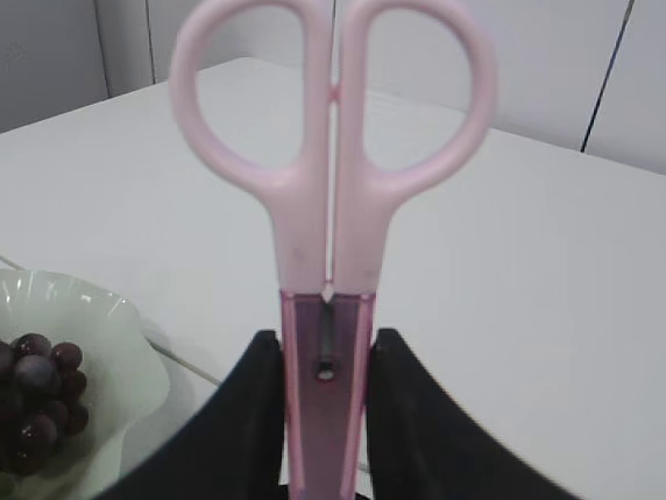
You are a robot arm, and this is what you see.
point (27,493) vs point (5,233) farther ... point (5,233)
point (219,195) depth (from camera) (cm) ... 58
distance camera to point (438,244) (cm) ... 53
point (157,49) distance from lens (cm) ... 109
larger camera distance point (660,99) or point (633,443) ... point (660,99)
